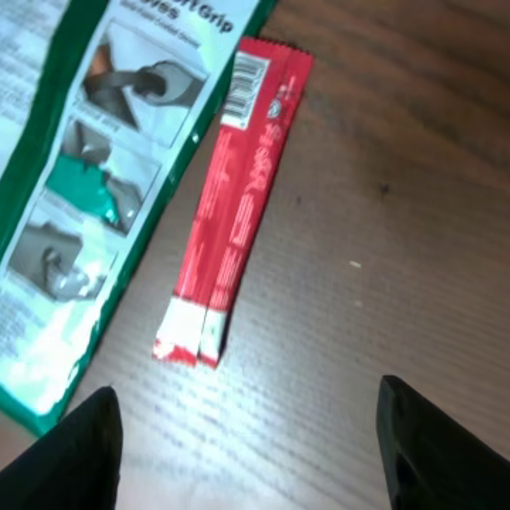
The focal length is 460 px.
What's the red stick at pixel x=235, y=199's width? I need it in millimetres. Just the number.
29

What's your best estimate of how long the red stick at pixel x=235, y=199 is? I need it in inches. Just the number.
6

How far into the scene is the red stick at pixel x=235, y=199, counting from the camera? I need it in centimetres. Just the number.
21

